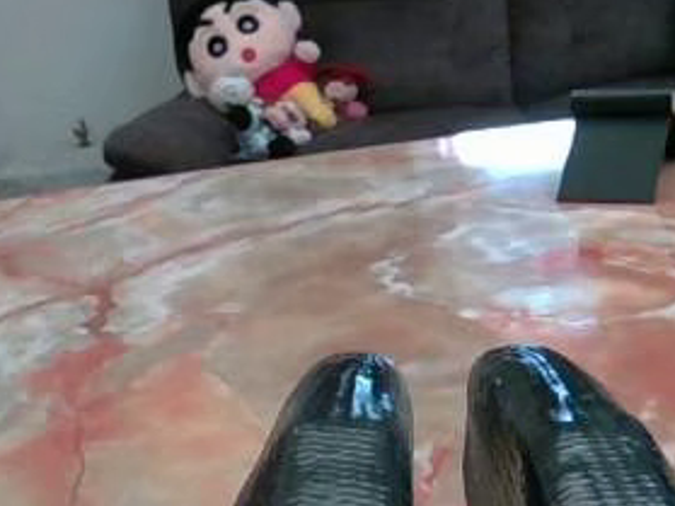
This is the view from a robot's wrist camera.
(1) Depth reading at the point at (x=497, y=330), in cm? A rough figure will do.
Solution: 48 centimeters
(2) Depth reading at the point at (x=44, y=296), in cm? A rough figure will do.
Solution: 64 centimeters
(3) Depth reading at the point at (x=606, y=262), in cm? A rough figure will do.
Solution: 54 centimeters
